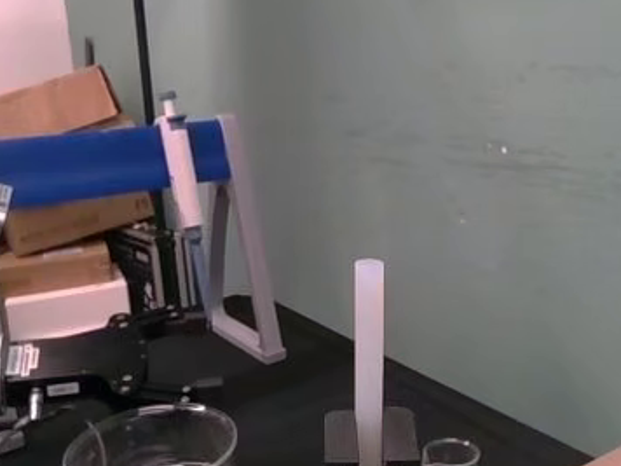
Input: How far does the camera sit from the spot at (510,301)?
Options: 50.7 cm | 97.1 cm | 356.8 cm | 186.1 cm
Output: 97.1 cm
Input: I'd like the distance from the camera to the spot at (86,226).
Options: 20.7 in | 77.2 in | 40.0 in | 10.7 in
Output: 77.2 in
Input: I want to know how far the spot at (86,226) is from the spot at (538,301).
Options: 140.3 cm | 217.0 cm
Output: 140.3 cm
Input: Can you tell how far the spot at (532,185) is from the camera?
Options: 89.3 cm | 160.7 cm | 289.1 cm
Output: 89.3 cm
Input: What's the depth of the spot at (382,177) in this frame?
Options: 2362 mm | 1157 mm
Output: 1157 mm
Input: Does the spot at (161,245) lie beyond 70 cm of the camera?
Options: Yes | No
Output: Yes
